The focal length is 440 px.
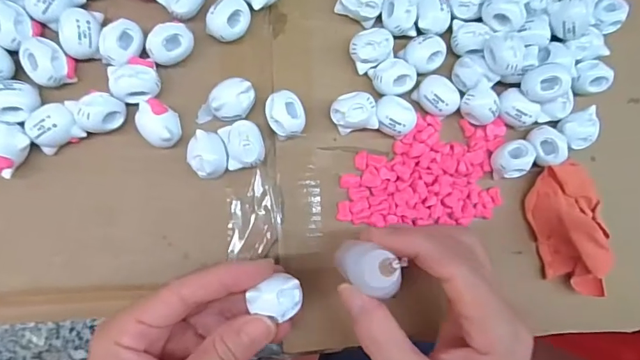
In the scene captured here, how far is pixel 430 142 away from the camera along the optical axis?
10.53 inches

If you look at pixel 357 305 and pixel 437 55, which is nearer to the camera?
pixel 357 305

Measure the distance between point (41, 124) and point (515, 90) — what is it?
0.868 feet

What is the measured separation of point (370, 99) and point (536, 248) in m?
0.14

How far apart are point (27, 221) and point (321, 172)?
0.16 meters

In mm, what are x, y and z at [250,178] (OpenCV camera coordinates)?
(-40, -1, 255)

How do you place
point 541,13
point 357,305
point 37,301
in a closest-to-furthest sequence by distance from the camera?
point 357,305
point 37,301
point 541,13

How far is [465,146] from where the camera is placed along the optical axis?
0.27m

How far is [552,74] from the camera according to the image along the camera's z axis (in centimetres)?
25.0

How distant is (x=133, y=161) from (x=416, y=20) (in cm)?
18.5

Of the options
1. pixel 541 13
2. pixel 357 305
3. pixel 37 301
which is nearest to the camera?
pixel 357 305

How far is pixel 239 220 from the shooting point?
25.4 cm

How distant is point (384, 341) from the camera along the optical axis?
0.659 ft

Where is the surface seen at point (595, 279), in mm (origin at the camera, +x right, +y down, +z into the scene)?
(163, 59, 261)

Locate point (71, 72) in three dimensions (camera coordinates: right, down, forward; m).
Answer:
(-0.136, -0.059, 0.241)

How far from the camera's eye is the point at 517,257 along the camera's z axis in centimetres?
27.5

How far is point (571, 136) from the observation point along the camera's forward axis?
266mm

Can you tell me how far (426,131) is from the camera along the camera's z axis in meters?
0.27

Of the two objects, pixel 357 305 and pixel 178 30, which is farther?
pixel 178 30

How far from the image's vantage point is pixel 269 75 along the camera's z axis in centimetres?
26.2

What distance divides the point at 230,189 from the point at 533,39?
202mm

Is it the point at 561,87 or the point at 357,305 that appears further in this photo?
the point at 561,87

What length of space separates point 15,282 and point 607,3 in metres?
0.39
